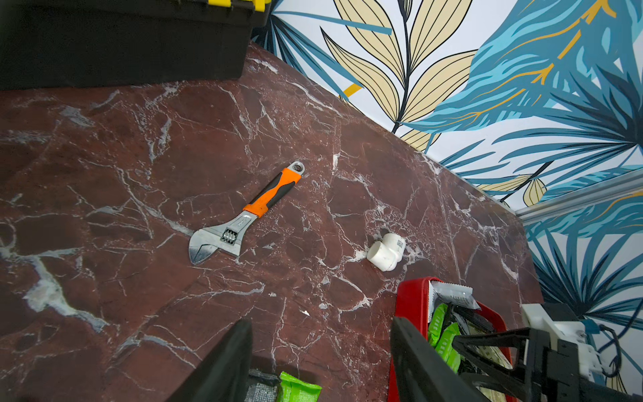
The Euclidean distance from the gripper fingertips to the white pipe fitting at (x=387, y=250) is 28 centimeters.
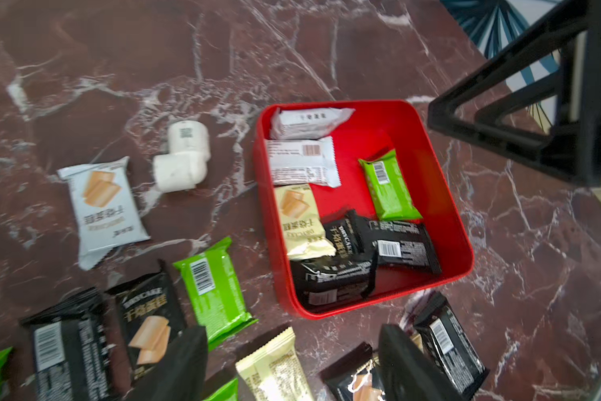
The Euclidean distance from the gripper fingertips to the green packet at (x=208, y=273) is 16 centimeters.
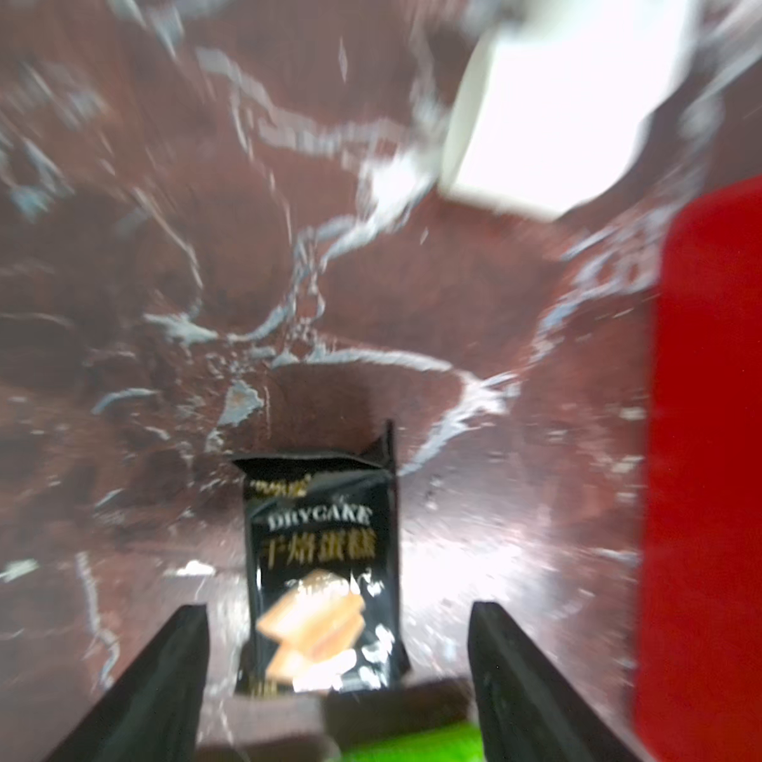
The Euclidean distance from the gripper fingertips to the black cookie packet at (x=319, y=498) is 3 centimeters.
